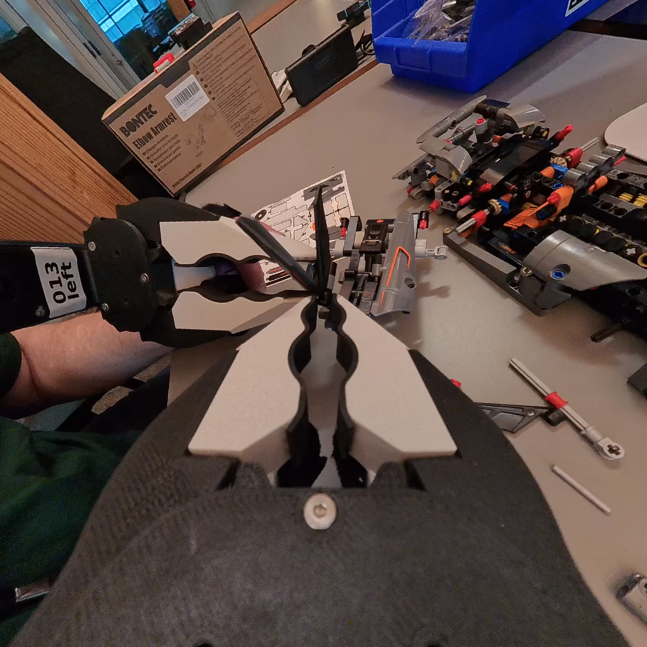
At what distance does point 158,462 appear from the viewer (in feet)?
0.198

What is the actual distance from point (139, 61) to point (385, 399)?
261.50 inches

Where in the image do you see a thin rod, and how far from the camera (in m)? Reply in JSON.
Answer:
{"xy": [581, 488], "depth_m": 0.133}

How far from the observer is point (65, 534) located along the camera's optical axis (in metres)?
0.187

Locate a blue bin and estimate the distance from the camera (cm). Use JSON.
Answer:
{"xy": [472, 45], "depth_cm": 28.6}

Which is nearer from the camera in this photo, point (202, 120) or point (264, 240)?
point (264, 240)

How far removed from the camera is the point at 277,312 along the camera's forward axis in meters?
0.160

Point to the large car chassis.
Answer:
(542, 196)

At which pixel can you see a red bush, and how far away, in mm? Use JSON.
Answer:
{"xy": [560, 402], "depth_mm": 150}

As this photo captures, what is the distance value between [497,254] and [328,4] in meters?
1.206

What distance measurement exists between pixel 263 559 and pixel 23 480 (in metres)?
0.260

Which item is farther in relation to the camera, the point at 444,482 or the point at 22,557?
the point at 22,557

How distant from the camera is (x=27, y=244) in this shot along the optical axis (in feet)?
0.472

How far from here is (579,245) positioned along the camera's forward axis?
14.7cm

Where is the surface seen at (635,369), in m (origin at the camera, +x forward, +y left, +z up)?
(0.149, -0.171, -0.025)

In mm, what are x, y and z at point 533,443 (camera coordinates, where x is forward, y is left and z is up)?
(151, -117, -67)

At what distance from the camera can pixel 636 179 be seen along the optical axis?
0.172 meters

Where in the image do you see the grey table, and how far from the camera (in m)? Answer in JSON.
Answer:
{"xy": [472, 332], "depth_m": 0.194}

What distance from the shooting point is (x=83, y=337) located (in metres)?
0.294

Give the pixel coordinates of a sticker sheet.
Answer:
(308, 210)

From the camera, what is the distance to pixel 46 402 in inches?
12.73

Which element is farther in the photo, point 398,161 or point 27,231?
point 27,231

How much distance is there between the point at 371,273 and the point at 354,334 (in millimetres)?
91
